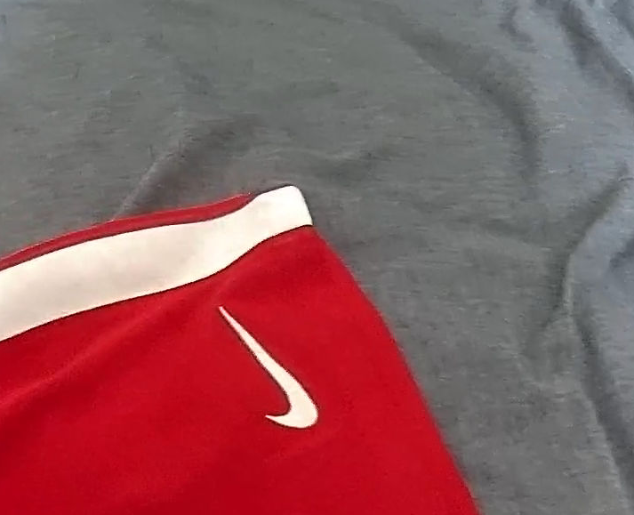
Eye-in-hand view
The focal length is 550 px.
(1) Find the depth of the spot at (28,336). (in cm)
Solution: About 17.6 centimeters.
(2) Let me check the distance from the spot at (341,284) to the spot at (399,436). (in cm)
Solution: approx 6.2 centimeters
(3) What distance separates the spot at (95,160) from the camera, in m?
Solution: 0.257 meters.
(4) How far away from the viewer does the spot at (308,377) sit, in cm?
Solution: 17.9 centimeters from the camera.
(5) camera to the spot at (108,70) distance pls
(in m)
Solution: The camera is 0.321 meters from the spot at (108,70).
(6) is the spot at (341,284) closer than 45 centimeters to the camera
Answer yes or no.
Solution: yes
